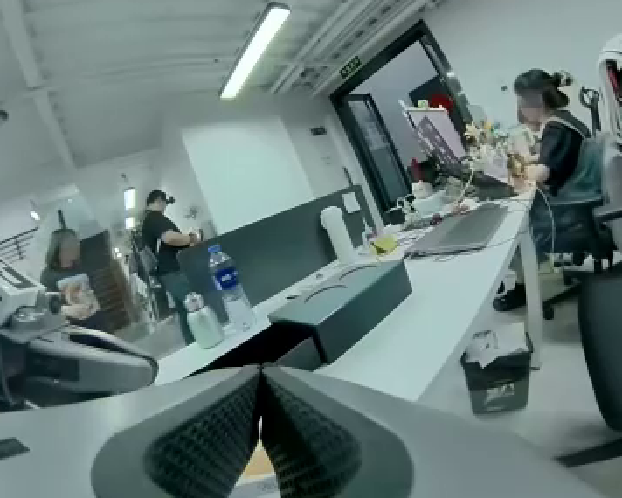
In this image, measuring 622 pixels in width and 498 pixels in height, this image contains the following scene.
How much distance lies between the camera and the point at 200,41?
6.295 feet

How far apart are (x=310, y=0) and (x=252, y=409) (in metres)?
3.12

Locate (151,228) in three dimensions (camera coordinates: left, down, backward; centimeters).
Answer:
(137.5, -16.8, -201.3)

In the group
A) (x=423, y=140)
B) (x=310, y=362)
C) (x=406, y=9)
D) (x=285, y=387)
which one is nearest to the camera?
(x=285, y=387)

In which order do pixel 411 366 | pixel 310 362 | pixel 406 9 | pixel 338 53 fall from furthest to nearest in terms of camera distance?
pixel 338 53, pixel 406 9, pixel 310 362, pixel 411 366

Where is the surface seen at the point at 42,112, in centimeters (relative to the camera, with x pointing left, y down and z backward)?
(225.8, -115.7, -137.7)

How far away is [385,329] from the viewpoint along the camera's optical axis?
0.42 m

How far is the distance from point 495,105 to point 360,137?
202.8 centimetres

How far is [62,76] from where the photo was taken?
133.9cm

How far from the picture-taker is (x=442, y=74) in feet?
9.53

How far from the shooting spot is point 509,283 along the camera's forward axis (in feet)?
4.80

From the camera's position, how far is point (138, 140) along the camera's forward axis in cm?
293.8

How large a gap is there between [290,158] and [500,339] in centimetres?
308.6

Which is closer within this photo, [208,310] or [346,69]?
[208,310]

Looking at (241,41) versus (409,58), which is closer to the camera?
(241,41)

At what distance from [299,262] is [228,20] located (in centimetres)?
242.1

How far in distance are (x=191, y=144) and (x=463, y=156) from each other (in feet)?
8.54

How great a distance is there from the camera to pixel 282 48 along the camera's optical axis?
8.387ft

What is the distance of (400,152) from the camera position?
4.29m

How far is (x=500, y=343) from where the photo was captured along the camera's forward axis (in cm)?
86.5

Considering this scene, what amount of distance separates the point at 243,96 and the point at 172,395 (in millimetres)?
3702

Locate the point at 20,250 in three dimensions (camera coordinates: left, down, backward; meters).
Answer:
(4.036, 0.115, -2.382)

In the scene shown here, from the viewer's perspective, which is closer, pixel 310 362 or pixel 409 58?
pixel 310 362
